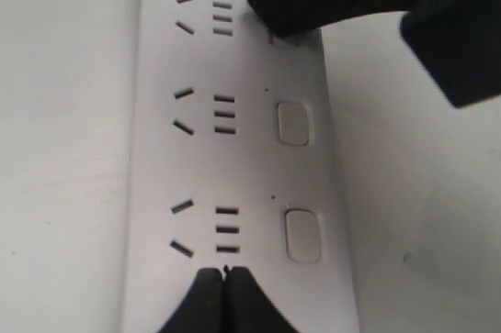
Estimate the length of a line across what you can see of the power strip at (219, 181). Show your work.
Real size: about 7.0 cm
Opposite edges: (131, 177), (340, 188)
Apparent size = sqrt((340 - 131)^2 + (188 - 177)^2) = 209 px
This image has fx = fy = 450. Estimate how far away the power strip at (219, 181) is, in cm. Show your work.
Distance from the camera = focal length * real size / apparent size = 450 * 7.0 / 209 = 15.1 cm
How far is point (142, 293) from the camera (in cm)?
13.1
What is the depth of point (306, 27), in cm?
16.6
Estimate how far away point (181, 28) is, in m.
0.17
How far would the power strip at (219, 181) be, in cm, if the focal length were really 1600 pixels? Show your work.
Distance from the camera = focal length * real size / apparent size = 1600 * 7.0 / 209 = 53.6 cm
